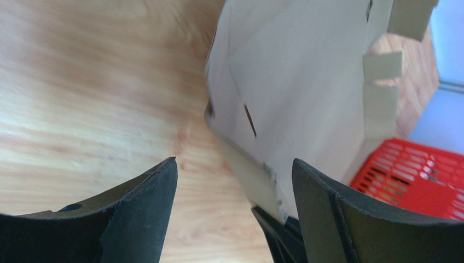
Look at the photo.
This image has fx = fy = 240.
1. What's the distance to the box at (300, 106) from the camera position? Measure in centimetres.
The distance between the camera and the box comes out to 34.9 cm.
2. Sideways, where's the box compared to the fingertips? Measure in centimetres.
Lining my fingers up with the box takes a sideways move of 9.6 cm right.
